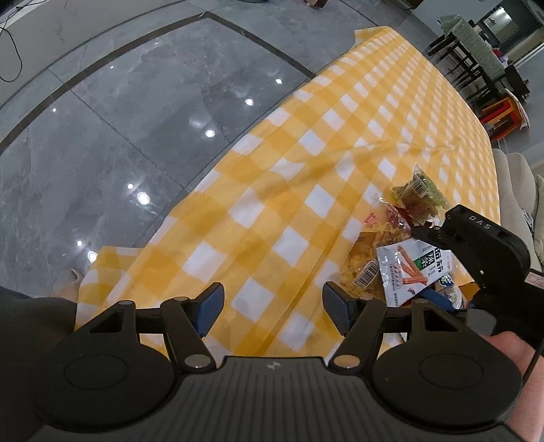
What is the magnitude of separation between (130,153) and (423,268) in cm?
69.2

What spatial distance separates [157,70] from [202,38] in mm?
285

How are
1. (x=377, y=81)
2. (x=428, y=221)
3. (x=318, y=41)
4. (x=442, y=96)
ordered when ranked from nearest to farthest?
(x=428, y=221) → (x=377, y=81) → (x=442, y=96) → (x=318, y=41)

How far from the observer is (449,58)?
2.486 m

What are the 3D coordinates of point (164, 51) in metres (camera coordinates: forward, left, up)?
(0.719, 0.408, 0.662)

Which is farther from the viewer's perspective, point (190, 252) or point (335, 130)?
point (335, 130)

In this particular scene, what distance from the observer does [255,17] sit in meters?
0.985

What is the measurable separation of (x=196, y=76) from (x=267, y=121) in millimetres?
672

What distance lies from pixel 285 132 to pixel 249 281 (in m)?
0.164

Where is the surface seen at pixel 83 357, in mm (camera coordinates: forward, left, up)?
(52, 55, -38)

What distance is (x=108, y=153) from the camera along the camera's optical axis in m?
0.565

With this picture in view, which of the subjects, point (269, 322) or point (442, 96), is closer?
point (269, 322)

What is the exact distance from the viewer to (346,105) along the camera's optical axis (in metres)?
0.325

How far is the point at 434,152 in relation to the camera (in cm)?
38.8

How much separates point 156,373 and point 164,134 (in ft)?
2.345

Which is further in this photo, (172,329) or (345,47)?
(345,47)

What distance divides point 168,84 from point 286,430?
89.6cm

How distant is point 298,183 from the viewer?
0.251 m

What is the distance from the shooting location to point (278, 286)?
8.42 inches

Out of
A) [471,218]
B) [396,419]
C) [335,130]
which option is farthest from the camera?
[335,130]

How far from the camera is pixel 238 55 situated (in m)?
0.838

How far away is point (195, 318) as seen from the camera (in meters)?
0.097

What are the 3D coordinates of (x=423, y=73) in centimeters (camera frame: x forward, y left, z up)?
(54.5, -44.2, 45.5)
